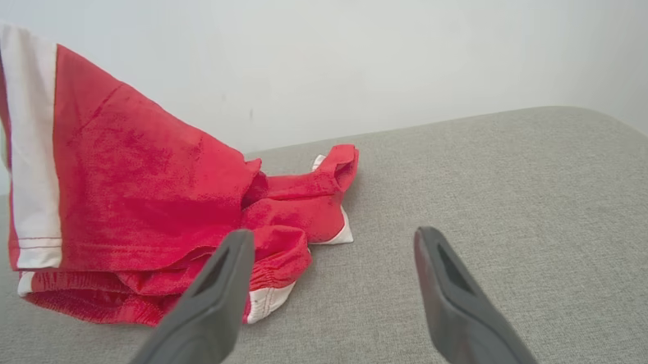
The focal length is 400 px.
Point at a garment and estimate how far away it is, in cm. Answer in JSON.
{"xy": [134, 189], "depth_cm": 24.8}
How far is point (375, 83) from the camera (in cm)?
62.7
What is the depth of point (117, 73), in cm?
60.5
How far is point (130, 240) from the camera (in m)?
0.252
